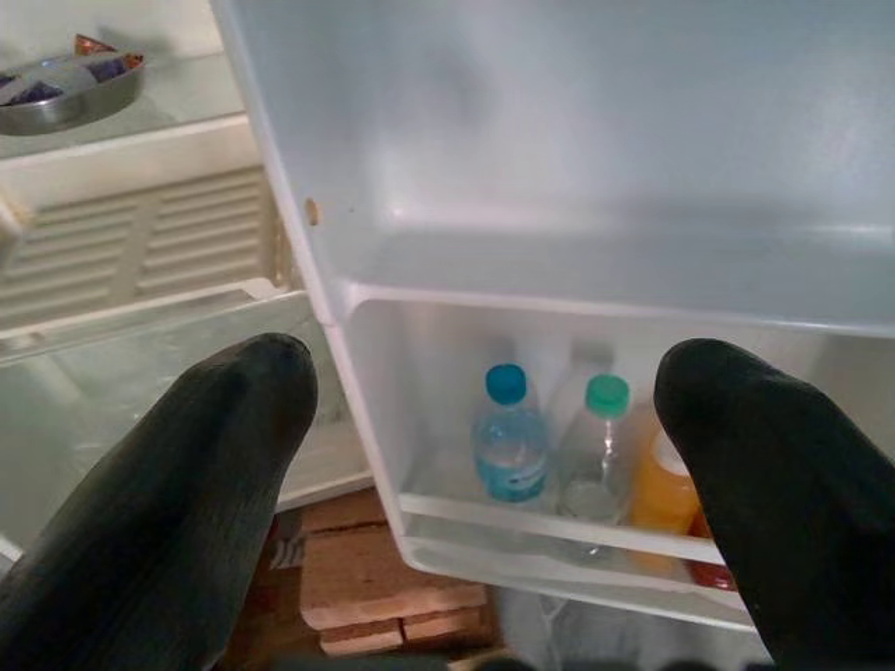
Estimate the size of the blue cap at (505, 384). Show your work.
Real span ~ 3.0 cm
Opposite edges: (485, 384), (526, 384)
Span in pixels = 526 - 485 = 41 px
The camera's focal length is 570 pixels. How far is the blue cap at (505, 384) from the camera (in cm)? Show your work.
Depth = focal length * real span / span in pixels = 570 * 3.0 / 41 = 41.7 cm
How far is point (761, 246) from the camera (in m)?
0.299
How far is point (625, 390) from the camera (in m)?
0.403
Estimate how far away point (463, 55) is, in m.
0.275
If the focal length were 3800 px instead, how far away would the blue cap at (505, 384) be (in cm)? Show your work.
Depth = focal length * real span / span in pixels = 3800 * 3.0 / 41 = 278.0 cm
